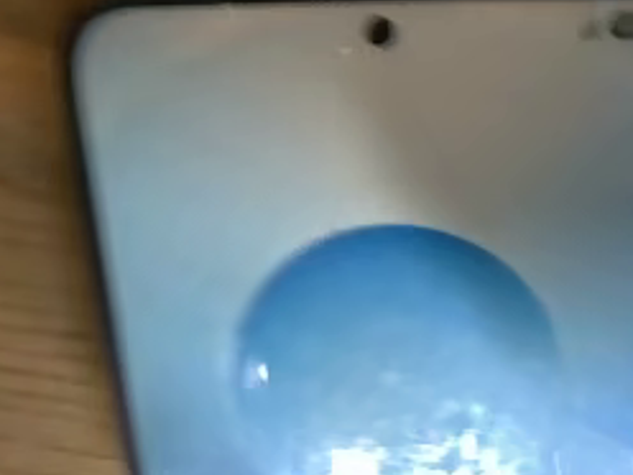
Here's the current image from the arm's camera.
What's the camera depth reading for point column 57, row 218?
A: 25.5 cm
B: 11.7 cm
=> B
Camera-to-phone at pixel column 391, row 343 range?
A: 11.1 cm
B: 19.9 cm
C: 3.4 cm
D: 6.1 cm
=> A
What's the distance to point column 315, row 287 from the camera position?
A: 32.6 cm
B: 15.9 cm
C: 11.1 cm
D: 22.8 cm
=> C
